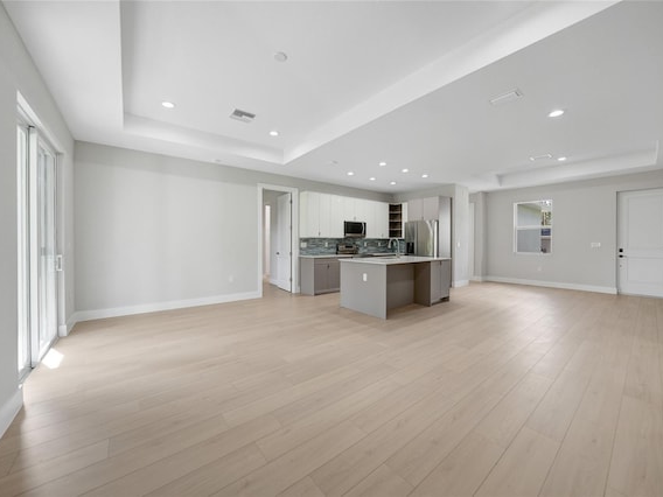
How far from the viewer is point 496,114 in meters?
3.35

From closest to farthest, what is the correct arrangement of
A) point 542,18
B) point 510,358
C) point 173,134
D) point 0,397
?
point 0,397 < point 542,18 < point 510,358 < point 173,134

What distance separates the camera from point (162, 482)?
52.5 inches

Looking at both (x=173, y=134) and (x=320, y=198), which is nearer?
(x=173, y=134)

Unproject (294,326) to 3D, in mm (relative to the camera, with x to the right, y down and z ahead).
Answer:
(-524, 1090, 3868)

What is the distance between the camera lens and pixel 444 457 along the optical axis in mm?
1498

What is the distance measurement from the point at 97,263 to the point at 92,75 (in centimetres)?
285

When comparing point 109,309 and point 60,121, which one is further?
point 109,309

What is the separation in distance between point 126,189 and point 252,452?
15.2 feet

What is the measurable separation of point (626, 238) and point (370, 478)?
7995mm

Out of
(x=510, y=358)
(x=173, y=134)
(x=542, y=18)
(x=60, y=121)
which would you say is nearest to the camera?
(x=542, y=18)

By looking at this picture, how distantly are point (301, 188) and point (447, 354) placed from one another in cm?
495

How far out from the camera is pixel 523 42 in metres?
2.16

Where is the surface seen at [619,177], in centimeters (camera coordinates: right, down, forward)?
(633, -156, 612)

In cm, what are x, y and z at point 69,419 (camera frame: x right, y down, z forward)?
(-174, 114, 182)

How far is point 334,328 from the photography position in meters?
3.75

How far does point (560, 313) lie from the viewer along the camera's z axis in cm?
455

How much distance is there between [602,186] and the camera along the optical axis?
6.34 metres

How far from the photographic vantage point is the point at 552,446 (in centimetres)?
158

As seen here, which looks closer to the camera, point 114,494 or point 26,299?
point 114,494

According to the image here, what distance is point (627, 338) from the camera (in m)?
3.36

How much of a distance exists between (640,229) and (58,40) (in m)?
9.57

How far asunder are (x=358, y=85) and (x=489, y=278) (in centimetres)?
737
